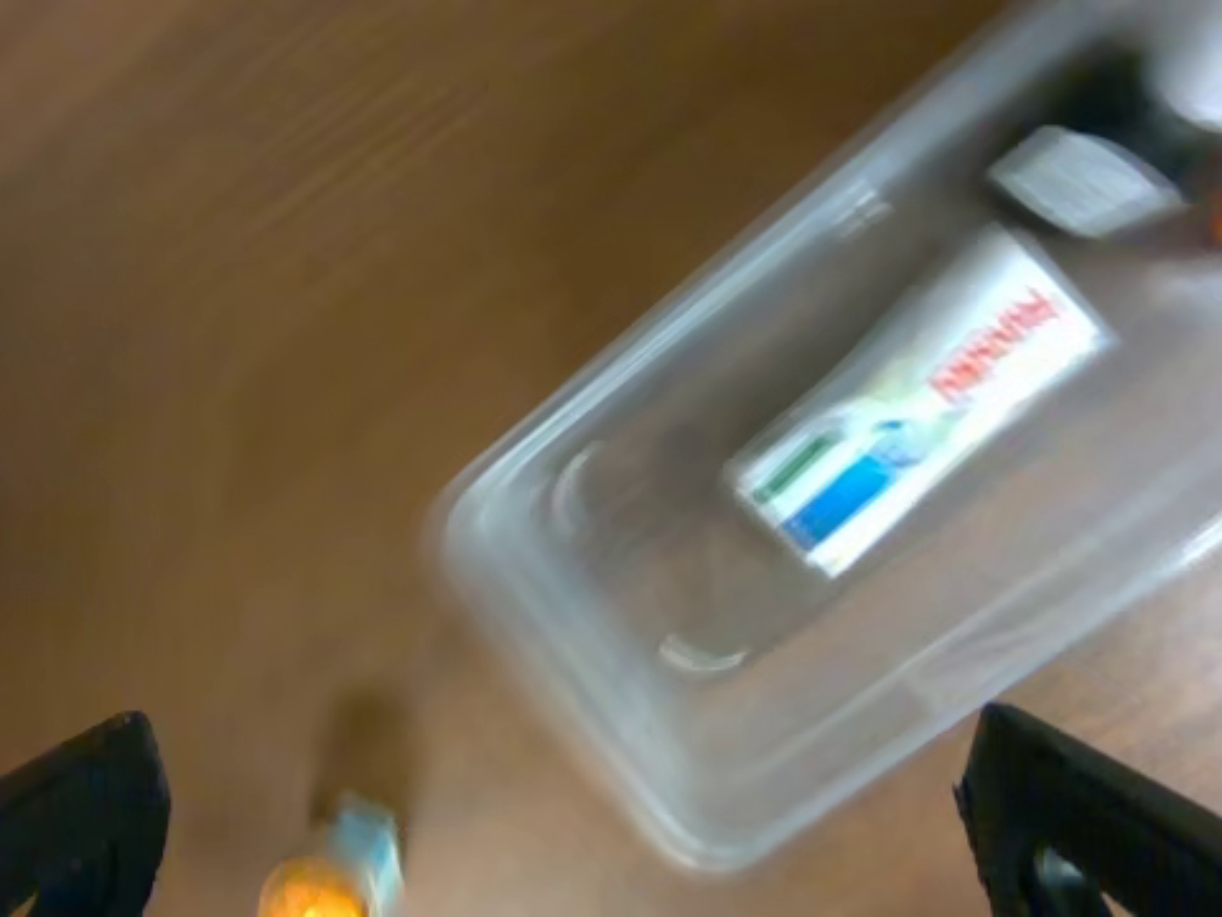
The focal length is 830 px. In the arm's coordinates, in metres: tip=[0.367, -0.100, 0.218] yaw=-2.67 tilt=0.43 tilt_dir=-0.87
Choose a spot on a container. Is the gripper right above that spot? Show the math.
Container: at (742, 678)
Spot straight below the gripper: (630, 525)
Error right in the picture ~ 0.043 m
Error up in the picture ~ -0.059 m
Picture right, in the arm's axes = (cos(yaw), sin(yaw)) = (cos(-2.67), sin(-2.67)) = (-0.891, -0.454)
Picture up, in the arm's axes = (-sin(yaw), cos(yaw)) = (0.454, -0.891)
Move = error right * picture right + error up * picture up = 0.043 * (-0.891, -0.454) + (-0.059) * (0.454, -0.891) = (-0.065, 0.033) m
Goal = tip + move = (0.367, -0.100) + (-0.065, 0.033) = (0.302, -0.067) m
Length of the move = sqrt((-0.065)**2 + 0.033**2) = 0.073 m
Lined up (within 0.02 m)? 0.073 >= 0.02, so no
